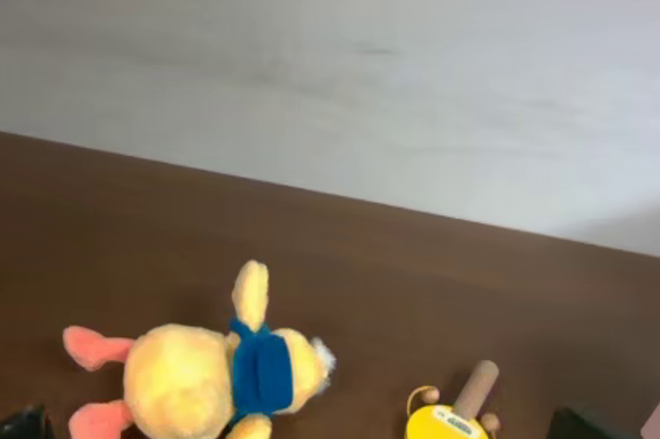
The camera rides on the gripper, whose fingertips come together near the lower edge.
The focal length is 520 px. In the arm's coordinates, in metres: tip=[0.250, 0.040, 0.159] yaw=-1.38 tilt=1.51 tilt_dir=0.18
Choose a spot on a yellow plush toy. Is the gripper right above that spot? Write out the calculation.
Yellow plush toy: pixel (210, 380)
Going straight down, the gripper lands: below the picture
Gap right in the picture ≈ -0.031 m
Gap up in the picture ≈ 0.136 m
Picture right, in the arm's axes = (cos(yaw), sin(yaw)) = (cos(-1.38), sin(-1.38)) = (0.190, -0.982)
Picture up, in the arm's axes = (-sin(yaw), cos(yaw)) = (0.982, 0.190)
Move = gap right · picture right + gap up · picture up = -0.031 · (0.190, -0.982) + 0.136 · (0.982, 0.190) = (0.128, 0.056) m
New position = tip + move = (0.250, 0.040) + (0.128, 0.056) = (0.378, 0.096) m
Distance to move = √(0.128² + 0.056²) = 0.140 m
Lined up (within 0.02 m)? 0.140 ≥ 0.02, so no
